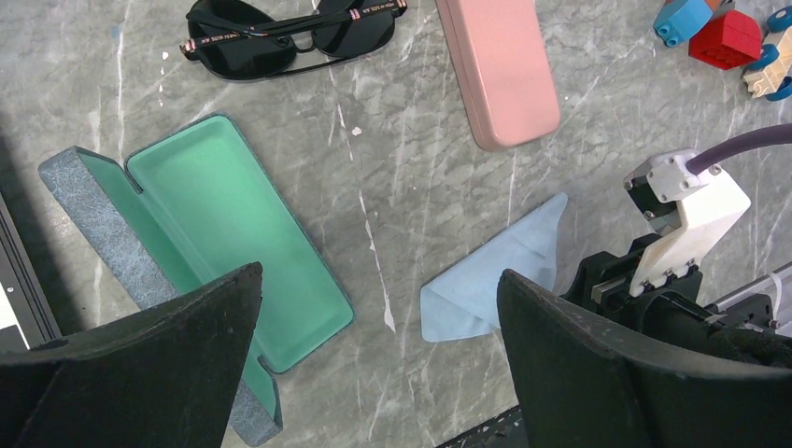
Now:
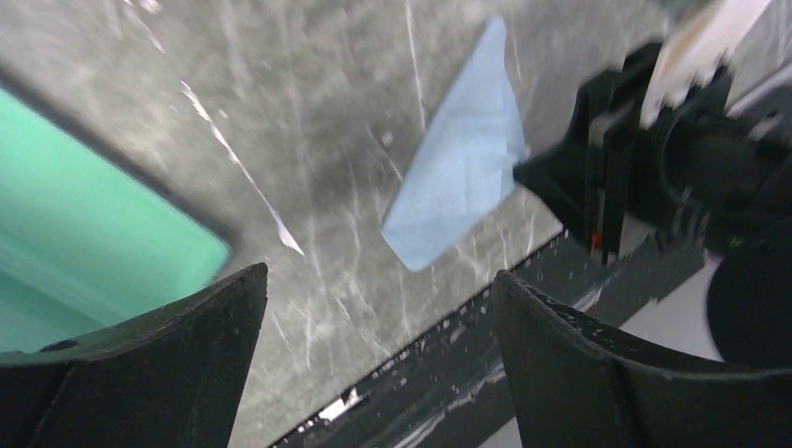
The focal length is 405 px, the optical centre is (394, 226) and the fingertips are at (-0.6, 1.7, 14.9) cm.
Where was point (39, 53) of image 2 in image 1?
[279, 143]
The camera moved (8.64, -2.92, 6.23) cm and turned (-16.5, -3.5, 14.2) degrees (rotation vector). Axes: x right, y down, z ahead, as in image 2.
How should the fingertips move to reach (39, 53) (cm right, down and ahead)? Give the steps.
Match in image 1: (279, 143)
Lens distortion: small
Without the rotation = (279, 143) rotated by (16.5, 3.5, -14.2) degrees = (262, 46)
Disparity in x = 262 - 39 = 223 px
Pixels from centre = 262 - 394 = -132 px
Depth = (focal length × move right - pixels from centre × move ahead) / disparity = (405 × 8.64 - (-132) × 6.23) / 223 = (3499.2 - (-822.36)) / 223 = 4321.56 / 223 = 19.4 cm
Right of the camera ≈ -17.3 cm
Down from the camera ≈ -8.4 cm
From the fingertips = (right, down, depth) - fingertips = (-17.3, -8.4, 19.4) - (-0.6, 1.7, 14.9) = (-16.7, -10.1, 4.5) cm
Between the fingers? no
